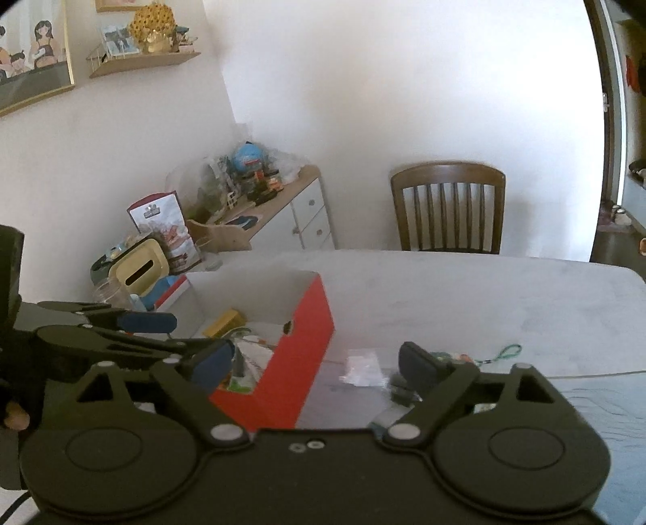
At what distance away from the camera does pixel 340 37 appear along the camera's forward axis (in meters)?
0.880

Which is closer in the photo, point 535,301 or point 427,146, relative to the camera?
point 535,301

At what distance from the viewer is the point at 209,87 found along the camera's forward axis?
104.8 centimetres

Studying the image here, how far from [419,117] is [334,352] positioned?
968 mm

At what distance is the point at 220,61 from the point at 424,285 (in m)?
1.299

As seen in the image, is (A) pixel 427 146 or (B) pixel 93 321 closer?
(B) pixel 93 321

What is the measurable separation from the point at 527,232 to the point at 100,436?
55.20 inches

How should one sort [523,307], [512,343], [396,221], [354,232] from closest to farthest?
[512,343], [523,307], [396,221], [354,232]

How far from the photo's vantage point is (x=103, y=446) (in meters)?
0.042

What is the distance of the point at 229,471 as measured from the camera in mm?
45

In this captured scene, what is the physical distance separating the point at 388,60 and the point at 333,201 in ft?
2.179

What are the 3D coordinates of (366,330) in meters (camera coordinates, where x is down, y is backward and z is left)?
(0.084, -0.455, -0.076)

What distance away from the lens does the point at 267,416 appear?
286 millimetres

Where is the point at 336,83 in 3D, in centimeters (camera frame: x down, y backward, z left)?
(-75.2, -100.6, -7.6)

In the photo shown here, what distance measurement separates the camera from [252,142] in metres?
1.267

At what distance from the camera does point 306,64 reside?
988 millimetres

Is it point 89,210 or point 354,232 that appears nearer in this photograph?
point 89,210

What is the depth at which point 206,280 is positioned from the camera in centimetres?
51.4

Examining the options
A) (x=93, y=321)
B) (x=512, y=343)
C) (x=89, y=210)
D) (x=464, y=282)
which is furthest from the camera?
(x=89, y=210)

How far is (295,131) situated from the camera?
46.53 inches

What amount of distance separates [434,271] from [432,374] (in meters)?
0.477

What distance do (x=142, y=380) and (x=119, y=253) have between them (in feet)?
2.252

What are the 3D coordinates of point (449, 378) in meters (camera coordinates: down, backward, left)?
(0.030, -0.079, -0.039)
